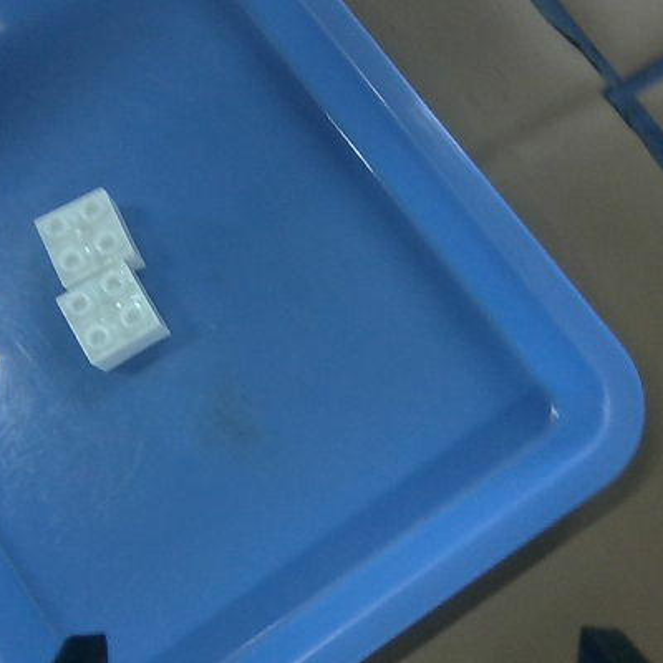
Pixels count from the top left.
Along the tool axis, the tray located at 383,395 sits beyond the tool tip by 15.8 cm.
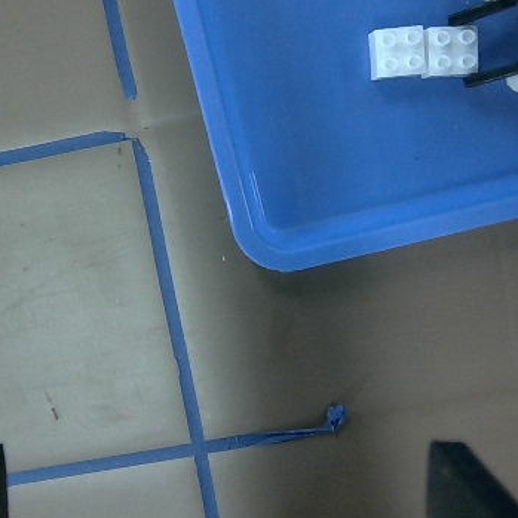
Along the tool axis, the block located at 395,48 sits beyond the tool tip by 32.0 cm.
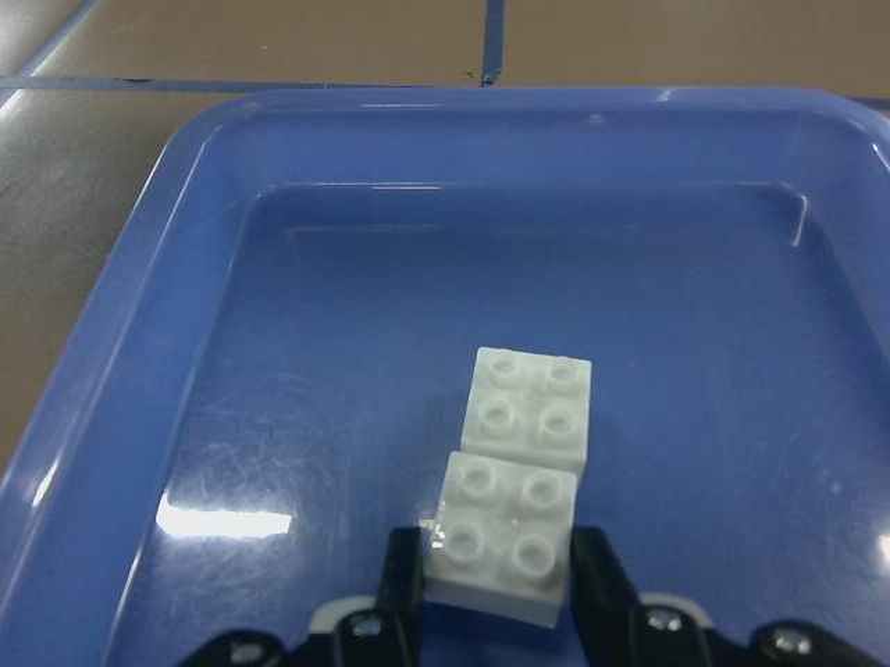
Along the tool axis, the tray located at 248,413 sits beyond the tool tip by 4.1 cm.
